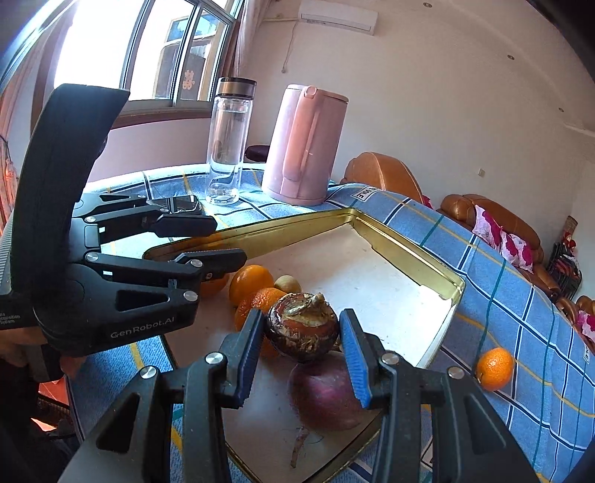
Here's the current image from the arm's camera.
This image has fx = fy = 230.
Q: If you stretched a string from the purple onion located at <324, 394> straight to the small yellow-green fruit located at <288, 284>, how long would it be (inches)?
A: 4.3 in
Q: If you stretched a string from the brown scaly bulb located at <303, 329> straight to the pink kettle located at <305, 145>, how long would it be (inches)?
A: 11.7 in
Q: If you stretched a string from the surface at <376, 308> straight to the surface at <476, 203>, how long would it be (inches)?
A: 106.6 in
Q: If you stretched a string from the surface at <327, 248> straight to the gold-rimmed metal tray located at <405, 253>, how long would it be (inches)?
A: 4.2 in
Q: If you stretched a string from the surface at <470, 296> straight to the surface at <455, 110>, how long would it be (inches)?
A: 103.9 in
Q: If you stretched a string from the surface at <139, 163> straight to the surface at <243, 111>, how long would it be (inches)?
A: 51.5 in
